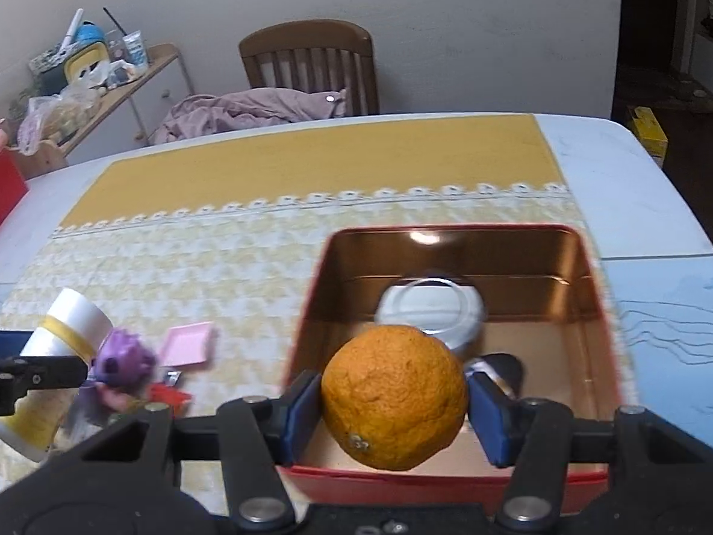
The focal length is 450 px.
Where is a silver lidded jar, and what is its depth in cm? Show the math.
Position in the image: (431, 308)
Opposite edges: (386, 288), (483, 330)
Apparent span = √((483 − 386)² + (330 − 288)²) = 106 px
Actual span ≈ 7.4 cm
Depth = focal length × actual span / apparent span = 450 × 7.4 / 106 = 31.4 cm
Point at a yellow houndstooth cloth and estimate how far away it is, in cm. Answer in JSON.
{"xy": [225, 262], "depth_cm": 41.6}
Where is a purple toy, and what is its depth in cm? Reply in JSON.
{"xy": [123, 362], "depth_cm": 29.4}
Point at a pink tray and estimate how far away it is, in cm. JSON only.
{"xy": [189, 344], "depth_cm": 34.2}
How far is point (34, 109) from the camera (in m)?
0.65
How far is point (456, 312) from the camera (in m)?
0.30
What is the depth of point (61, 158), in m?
0.69
